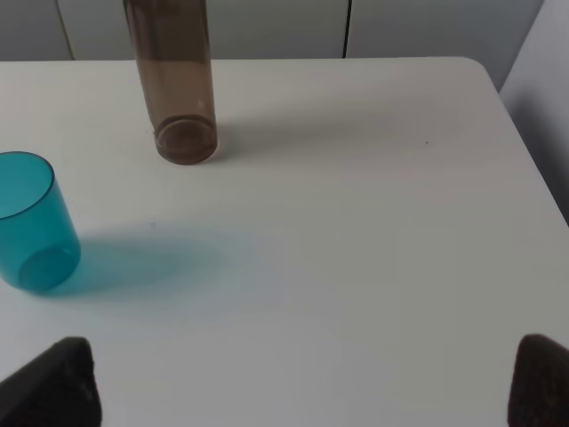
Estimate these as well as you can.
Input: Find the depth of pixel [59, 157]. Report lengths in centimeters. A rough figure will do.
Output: 53 cm
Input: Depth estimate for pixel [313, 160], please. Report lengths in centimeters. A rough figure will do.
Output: 54 cm
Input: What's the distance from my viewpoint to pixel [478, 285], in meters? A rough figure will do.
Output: 0.45 m
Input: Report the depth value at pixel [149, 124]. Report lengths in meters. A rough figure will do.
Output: 0.56 m
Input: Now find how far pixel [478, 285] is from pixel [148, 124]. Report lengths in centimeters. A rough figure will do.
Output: 36 cm
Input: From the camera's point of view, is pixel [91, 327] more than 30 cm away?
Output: yes
